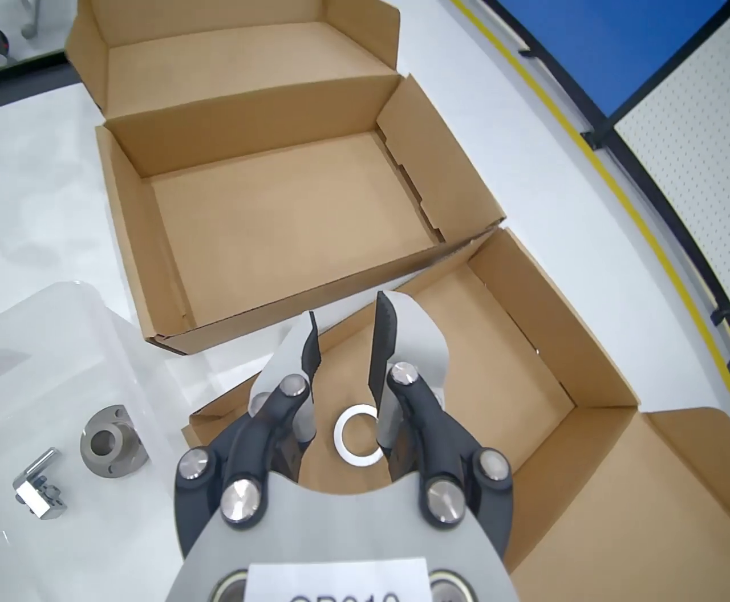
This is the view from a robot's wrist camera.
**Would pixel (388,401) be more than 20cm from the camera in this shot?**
no

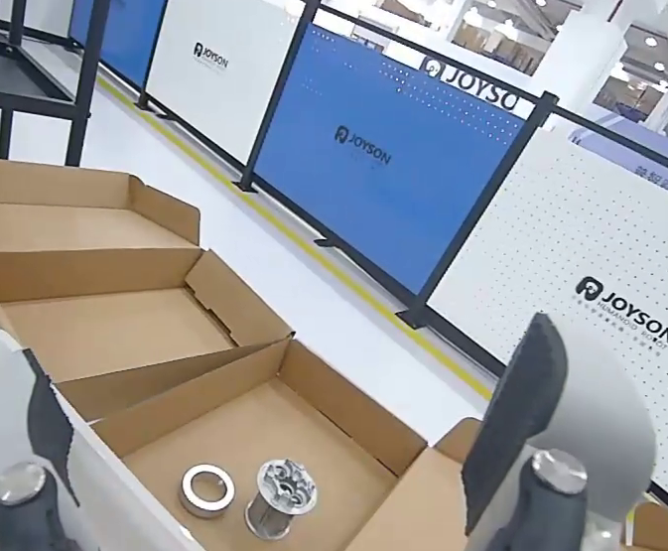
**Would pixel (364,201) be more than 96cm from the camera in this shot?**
yes

